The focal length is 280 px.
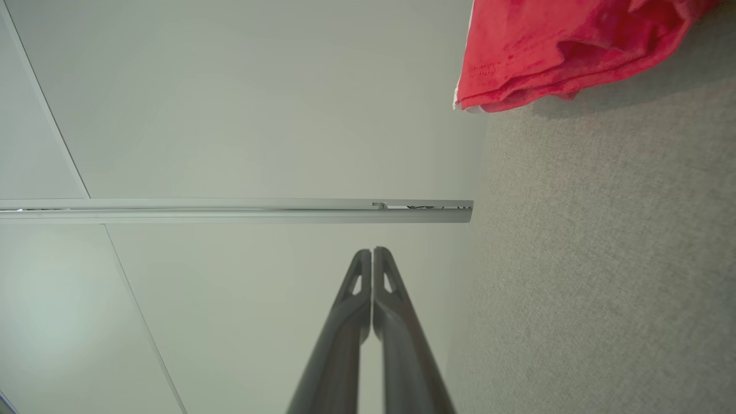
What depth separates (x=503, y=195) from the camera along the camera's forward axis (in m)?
0.290

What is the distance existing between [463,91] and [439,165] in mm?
502

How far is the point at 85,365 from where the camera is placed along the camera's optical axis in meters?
0.966

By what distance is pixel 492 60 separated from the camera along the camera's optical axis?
0.173 metres

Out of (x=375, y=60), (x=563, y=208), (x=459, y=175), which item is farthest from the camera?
(x=459, y=175)

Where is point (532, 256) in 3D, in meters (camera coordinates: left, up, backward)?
(-0.135, -0.022, -0.230)

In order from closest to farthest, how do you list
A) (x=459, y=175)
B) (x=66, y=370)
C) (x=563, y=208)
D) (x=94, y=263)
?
1. (x=563, y=208)
2. (x=459, y=175)
3. (x=94, y=263)
4. (x=66, y=370)

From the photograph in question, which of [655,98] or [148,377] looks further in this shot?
[148,377]

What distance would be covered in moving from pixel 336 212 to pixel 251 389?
0.764 m

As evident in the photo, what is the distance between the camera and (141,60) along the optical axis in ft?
1.977

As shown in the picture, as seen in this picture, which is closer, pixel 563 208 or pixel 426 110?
pixel 563 208

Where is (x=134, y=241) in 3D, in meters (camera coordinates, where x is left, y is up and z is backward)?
(0.664, -0.034, -0.788)

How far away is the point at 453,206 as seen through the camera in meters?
0.742

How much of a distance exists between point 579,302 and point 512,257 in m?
0.091

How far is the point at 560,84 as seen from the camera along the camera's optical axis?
0.455 feet

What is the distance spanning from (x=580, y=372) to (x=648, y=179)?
0.121 meters

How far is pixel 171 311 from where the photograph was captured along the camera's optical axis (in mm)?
883

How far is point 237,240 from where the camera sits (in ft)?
2.589

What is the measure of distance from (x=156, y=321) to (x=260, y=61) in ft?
2.803

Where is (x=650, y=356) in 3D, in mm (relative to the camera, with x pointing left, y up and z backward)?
(-136, -61, -129)

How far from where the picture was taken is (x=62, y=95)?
0.628 m

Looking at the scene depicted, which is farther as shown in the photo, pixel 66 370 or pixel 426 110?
pixel 66 370

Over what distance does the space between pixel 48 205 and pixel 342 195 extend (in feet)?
2.636
